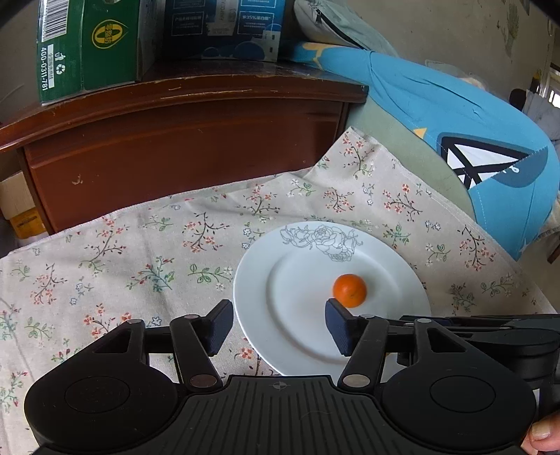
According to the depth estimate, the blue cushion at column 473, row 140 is 0.215 m from the camera.
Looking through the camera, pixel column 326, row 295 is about 0.251 m away.
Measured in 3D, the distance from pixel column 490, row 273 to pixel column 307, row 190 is 0.269 m.
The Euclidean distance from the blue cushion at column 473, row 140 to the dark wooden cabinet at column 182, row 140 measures 0.330 m.
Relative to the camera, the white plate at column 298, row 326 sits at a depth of 0.222 m.
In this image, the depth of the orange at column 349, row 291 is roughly 0.231 m.
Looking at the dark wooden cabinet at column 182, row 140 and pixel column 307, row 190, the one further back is pixel column 307, row 190.
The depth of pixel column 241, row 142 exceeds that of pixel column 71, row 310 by 0.122 m.
